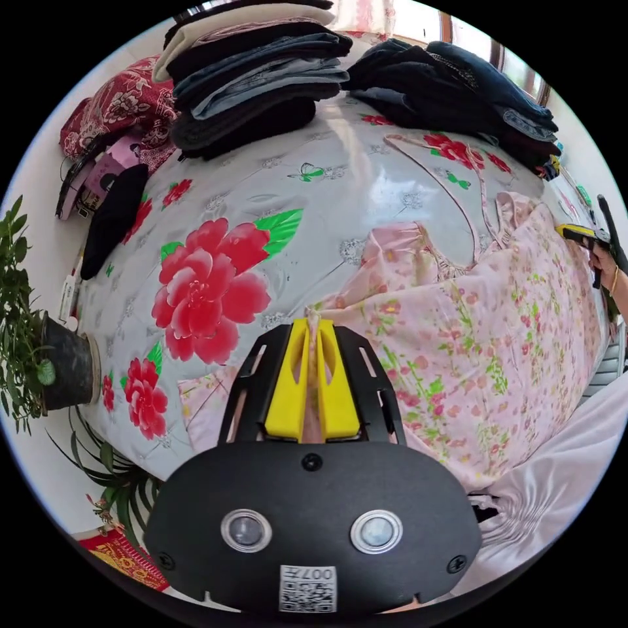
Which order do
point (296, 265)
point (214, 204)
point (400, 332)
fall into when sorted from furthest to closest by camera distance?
point (214, 204) > point (296, 265) > point (400, 332)

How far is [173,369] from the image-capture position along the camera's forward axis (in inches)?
8.18

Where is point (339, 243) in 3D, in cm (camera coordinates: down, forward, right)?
(-9.2, 20.9, 2.7)

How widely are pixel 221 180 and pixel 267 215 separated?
0.17 meters

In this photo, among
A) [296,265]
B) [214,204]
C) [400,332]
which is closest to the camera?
[400,332]

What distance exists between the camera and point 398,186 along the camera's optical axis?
220 millimetres

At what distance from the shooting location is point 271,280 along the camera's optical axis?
21.0cm

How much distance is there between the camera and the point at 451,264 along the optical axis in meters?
0.19

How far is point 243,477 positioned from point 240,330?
18.1cm

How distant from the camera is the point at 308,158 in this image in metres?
0.25

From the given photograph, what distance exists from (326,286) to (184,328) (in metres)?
0.20

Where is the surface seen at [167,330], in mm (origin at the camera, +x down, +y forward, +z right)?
(16, 220, -221)

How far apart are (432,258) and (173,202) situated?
49.4 cm

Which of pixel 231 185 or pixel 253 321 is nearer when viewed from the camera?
pixel 253 321

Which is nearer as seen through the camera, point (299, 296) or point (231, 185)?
point (299, 296)

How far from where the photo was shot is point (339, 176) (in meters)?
0.23

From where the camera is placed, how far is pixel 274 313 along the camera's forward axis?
0.20 meters

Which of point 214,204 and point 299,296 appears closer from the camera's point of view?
point 299,296

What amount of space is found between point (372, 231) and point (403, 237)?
0.141ft

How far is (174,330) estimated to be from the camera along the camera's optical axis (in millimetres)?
218

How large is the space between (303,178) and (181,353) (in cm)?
31.6

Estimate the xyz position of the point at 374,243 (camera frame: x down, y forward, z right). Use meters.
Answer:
(-0.092, 0.205, 0.070)

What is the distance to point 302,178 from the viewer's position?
23.9cm
